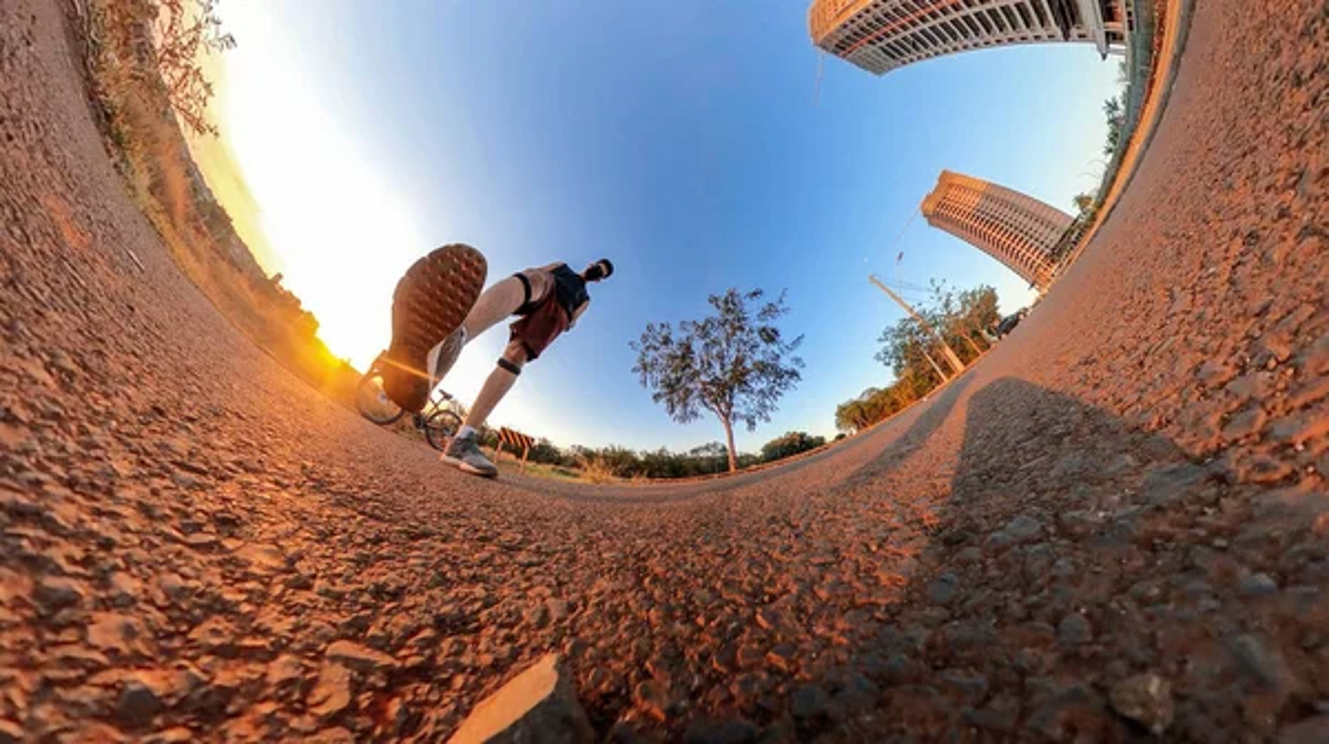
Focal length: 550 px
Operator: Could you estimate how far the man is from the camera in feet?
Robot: About 10.6 feet
